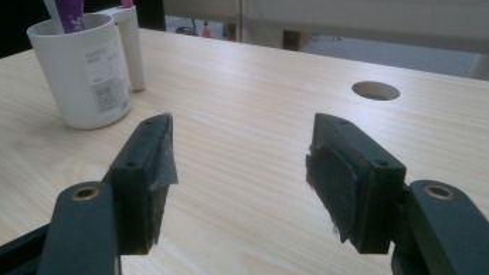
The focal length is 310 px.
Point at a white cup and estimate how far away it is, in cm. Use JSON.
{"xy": [78, 55], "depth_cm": 26.4}
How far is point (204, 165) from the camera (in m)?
0.253
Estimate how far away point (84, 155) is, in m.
0.272
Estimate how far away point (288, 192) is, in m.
0.221
